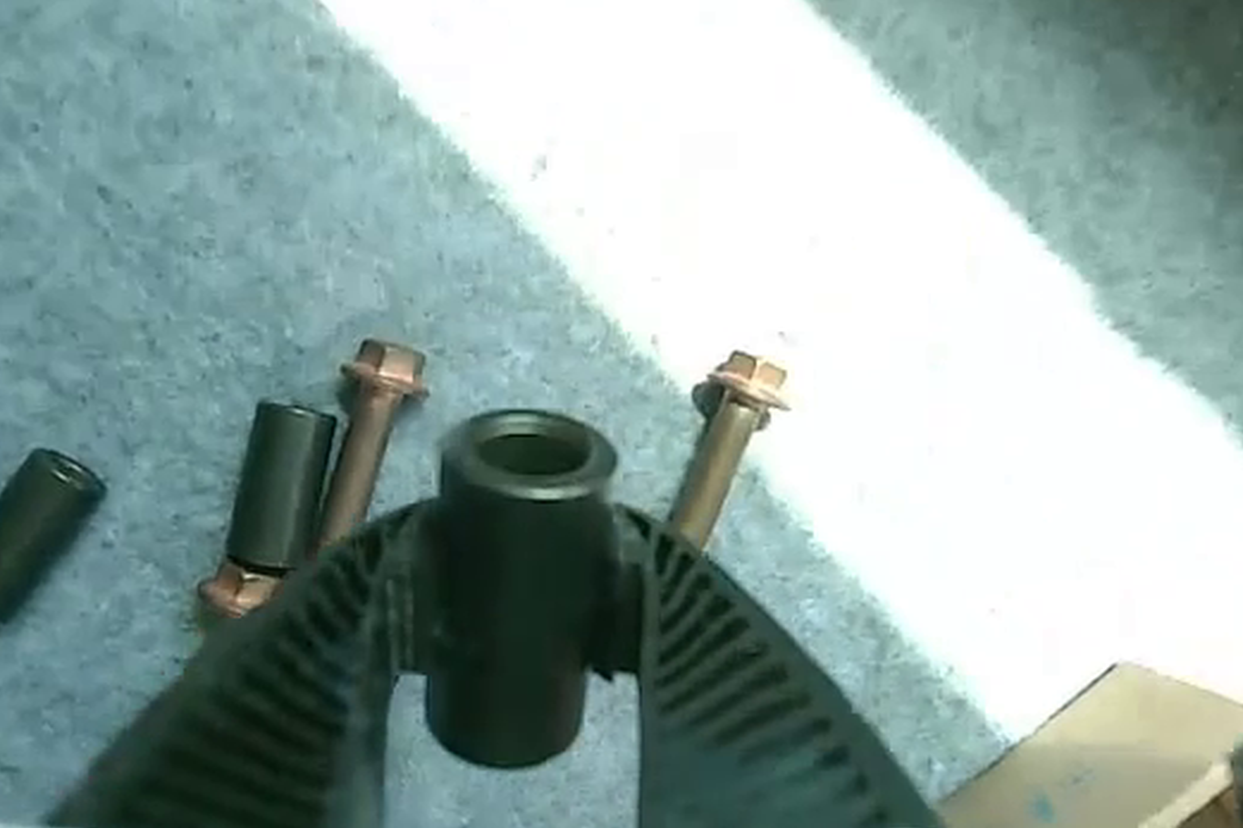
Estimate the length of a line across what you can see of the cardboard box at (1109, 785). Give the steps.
Real span ≈ 5.9 cm
Edges: (967, 785), (1227, 785)
Span in pixels = 1227 − 967 = 260 px
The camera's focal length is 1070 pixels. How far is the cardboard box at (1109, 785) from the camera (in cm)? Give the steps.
Depth = focal length × real span / span in pixels = 1070 × 5.9 / 260 = 24.3 cm
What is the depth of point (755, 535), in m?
0.260
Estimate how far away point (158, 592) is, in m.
0.243
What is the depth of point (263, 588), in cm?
23.2
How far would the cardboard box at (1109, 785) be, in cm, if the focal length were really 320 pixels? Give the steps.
Depth = focal length × real span / span in pixels = 320 × 5.9 / 260 = 7.3 cm
